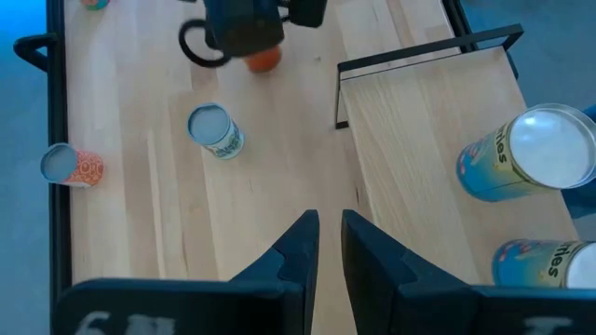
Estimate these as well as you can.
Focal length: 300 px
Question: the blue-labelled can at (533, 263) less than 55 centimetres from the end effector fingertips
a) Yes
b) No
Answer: a

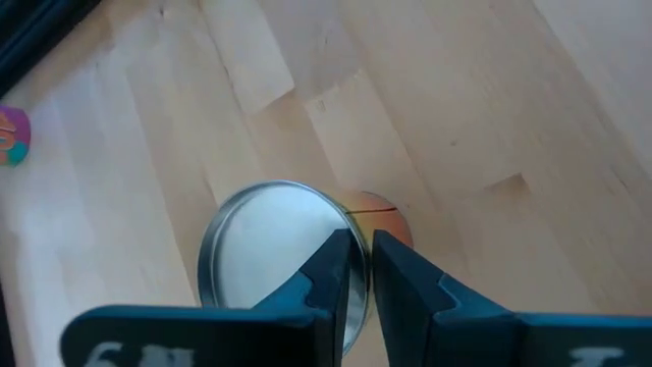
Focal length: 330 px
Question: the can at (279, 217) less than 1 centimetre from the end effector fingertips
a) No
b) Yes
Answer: a

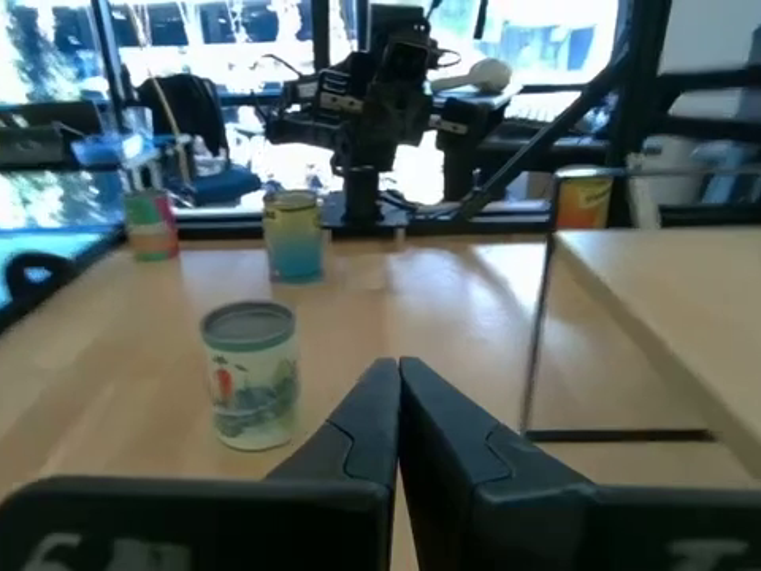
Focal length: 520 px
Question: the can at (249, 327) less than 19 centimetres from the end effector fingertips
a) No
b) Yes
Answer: a

